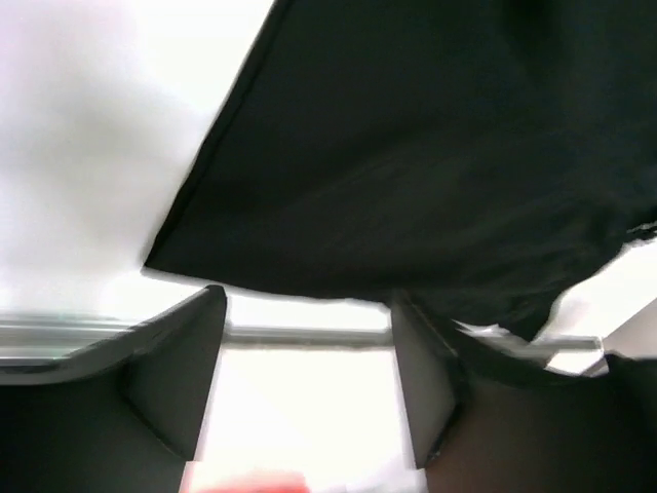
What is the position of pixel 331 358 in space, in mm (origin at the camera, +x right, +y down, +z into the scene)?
(11, 114, 422)

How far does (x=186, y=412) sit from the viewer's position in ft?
0.354

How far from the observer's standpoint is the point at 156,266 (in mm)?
266

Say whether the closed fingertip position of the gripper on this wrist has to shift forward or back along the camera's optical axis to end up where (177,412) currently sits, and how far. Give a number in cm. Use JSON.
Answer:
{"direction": "back", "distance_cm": 4.8}

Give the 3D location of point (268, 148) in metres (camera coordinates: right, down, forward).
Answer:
(-0.031, -0.060, 0.237)

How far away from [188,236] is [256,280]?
6.9 cm

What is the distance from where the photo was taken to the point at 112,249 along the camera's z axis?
0.813 feet

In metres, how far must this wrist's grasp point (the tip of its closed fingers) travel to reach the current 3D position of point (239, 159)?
0.119

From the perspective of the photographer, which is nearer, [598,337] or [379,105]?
[379,105]

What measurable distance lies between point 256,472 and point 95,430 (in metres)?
0.569

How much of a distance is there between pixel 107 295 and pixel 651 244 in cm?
63.8

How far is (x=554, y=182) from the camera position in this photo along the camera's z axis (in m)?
0.345

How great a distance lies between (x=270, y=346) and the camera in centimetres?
37.2

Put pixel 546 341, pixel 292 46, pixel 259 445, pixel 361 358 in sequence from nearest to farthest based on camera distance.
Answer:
pixel 292 46
pixel 361 358
pixel 259 445
pixel 546 341

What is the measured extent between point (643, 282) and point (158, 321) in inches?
29.23

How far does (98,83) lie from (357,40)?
0.429 feet

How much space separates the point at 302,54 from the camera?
208 millimetres

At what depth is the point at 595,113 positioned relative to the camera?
1.015 feet

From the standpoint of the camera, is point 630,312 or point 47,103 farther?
point 630,312

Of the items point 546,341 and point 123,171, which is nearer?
point 123,171

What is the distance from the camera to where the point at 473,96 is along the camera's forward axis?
0.260 meters

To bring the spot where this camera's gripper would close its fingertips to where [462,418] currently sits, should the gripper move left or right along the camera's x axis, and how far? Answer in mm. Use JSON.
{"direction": "right", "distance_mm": 31}

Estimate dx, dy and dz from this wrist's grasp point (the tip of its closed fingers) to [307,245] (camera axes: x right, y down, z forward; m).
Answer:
(-0.004, -0.020, 0.151)

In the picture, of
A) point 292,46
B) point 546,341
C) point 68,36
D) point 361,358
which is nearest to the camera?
point 68,36

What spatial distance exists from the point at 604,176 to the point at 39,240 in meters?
0.445

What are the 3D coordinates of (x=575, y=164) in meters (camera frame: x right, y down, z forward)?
(0.217, -0.073, 0.339)

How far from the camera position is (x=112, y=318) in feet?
0.938
